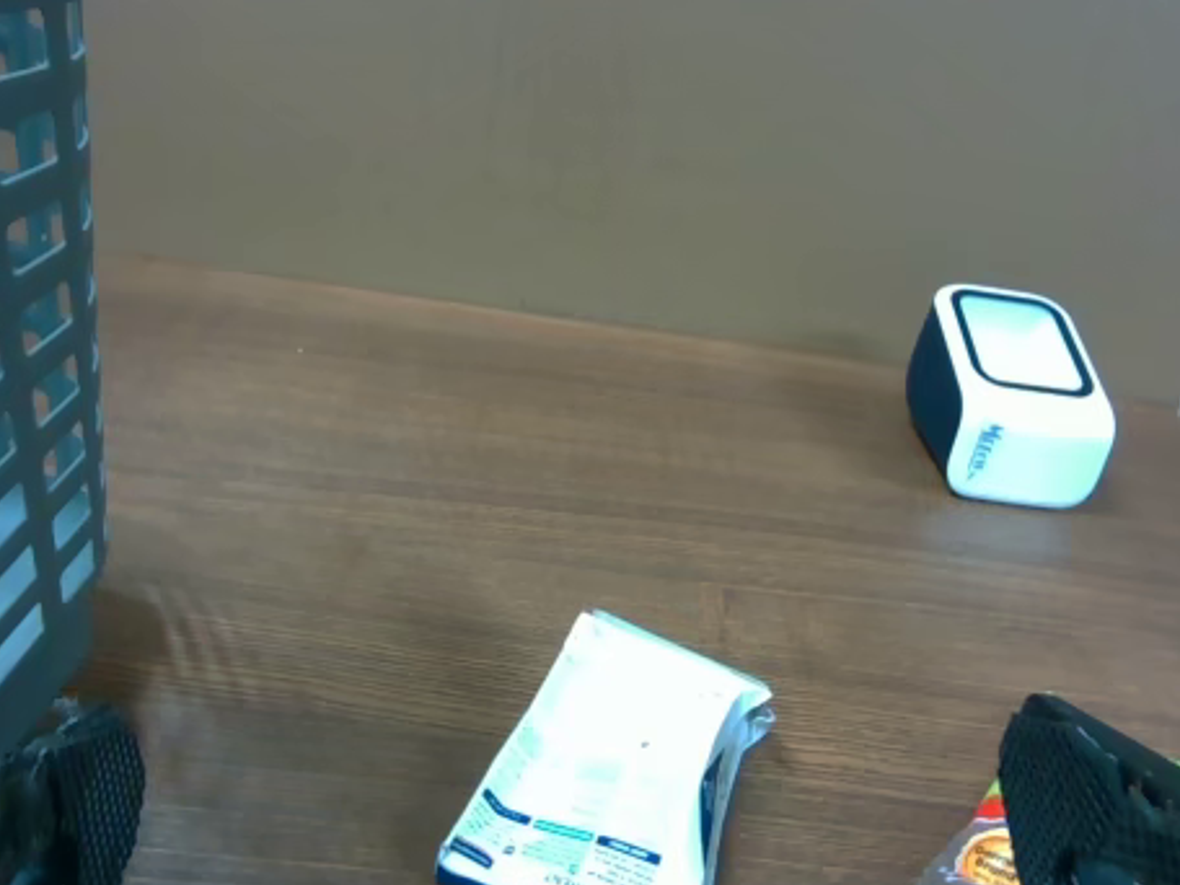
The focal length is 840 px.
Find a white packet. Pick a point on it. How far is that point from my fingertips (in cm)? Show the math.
Where the fingertips would meet: pixel (568, 747), depth ≈ 9.5 cm
White packet: pixel (588, 826), depth ≈ 25.1 cm
Forward = object depth − fingertip depth = 25.1 − 9.5 = 15.6 cm
Right of the fingertips ≈ 0.5 cm
Down from the fingertips ≈ 7.9 cm
Straight-line distance = √(forward² + right² + down²) = √(15.6² + 0.5² + 7.9²) = 17.5 cm
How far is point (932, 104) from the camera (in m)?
0.532
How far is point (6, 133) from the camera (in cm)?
20.8
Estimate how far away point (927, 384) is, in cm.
51.6
